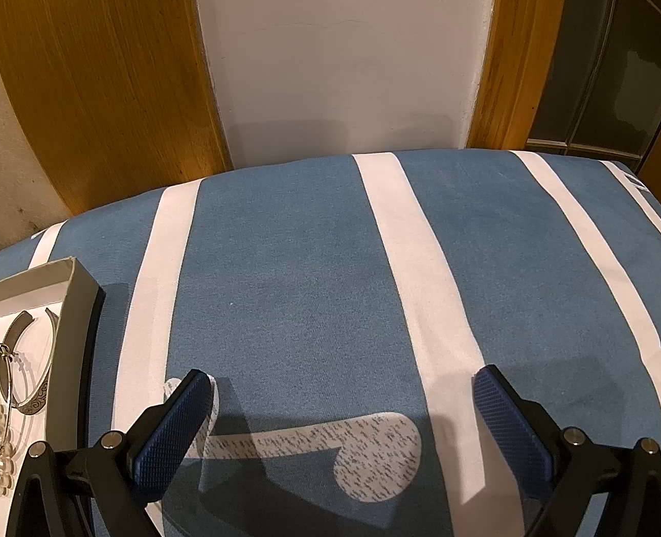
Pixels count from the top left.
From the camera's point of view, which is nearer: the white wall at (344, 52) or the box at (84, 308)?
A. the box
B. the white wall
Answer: A
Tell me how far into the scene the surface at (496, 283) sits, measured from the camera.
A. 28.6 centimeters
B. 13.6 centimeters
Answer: B
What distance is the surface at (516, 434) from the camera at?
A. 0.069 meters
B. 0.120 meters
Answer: A
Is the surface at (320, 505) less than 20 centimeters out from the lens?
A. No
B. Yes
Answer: B
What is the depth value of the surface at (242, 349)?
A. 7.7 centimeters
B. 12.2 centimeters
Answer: B
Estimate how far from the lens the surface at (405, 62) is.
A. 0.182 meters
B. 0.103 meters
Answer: A
